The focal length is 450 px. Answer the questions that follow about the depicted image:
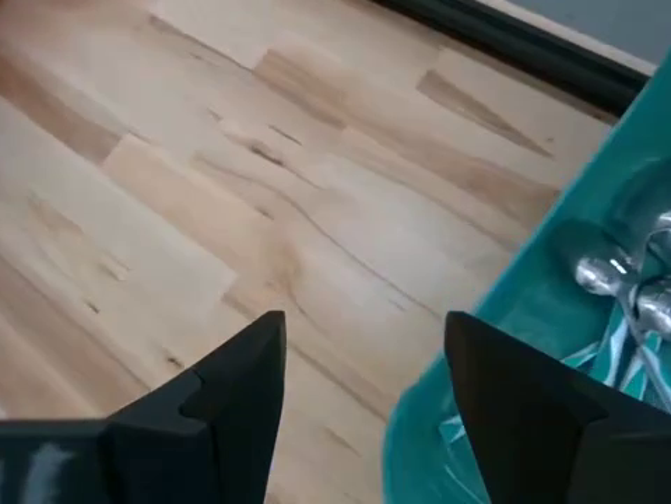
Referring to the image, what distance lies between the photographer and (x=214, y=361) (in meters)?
0.077

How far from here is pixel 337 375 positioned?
0.282m

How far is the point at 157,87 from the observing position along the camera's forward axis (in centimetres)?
35.9

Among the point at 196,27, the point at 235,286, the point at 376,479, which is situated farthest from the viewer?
the point at 196,27

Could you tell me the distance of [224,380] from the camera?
0.070m

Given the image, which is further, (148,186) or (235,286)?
(148,186)

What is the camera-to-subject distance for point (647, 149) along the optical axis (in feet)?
0.870

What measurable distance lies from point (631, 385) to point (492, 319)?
7.7cm

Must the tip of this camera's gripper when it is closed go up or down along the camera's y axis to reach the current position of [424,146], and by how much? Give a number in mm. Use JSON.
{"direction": "up", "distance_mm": 91}

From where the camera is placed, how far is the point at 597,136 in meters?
0.296

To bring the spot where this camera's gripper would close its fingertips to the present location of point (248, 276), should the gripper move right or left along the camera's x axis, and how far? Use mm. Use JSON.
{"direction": "left", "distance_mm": 68}

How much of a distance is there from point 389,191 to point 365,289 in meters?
0.069

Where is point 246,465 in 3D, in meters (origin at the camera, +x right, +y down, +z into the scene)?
(-0.014, 0.034, 0.072)

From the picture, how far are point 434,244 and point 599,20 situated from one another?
19.4 centimetres

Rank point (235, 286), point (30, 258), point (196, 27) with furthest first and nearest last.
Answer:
1. point (196, 27)
2. point (30, 258)
3. point (235, 286)

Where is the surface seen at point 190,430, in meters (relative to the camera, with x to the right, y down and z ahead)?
(-0.018, 0.022, 0.055)

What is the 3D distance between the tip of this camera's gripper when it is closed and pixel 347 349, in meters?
0.181

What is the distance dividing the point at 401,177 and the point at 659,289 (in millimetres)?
163

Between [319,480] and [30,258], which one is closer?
[319,480]

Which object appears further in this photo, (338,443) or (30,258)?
(30,258)

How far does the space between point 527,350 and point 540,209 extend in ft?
0.760

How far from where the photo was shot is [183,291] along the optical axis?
31.1cm

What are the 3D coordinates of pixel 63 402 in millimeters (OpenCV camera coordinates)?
(-187, 103, 304)

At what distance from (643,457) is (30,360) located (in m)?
0.371

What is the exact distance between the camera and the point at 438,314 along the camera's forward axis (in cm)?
28.3

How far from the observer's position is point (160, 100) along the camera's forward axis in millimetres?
355

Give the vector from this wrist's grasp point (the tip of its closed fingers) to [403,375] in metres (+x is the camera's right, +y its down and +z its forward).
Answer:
(0.033, 0.056, 0.167)
